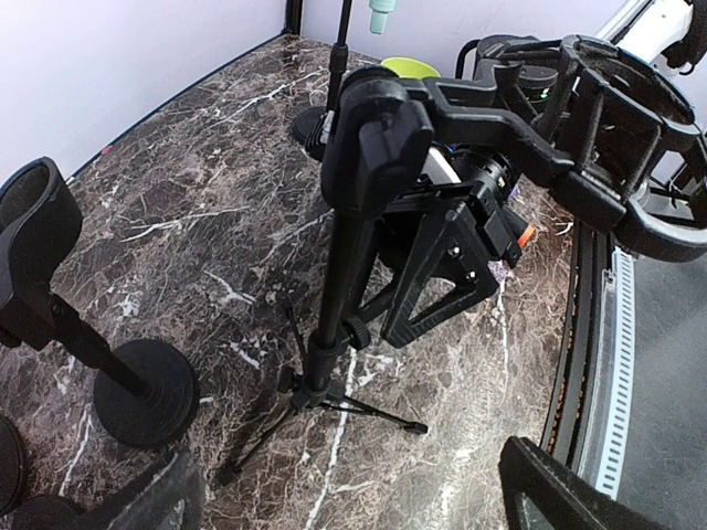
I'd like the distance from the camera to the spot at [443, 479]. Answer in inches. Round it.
12 in from the camera.
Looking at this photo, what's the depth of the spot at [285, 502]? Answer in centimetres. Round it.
About 28 cm.
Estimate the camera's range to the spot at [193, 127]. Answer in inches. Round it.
I'd say 21 in.
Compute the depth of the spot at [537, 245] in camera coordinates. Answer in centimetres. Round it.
49 cm, roughly.
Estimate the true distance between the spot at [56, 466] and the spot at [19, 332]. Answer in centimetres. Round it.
About 24 cm.
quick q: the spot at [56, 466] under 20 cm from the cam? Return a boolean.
False
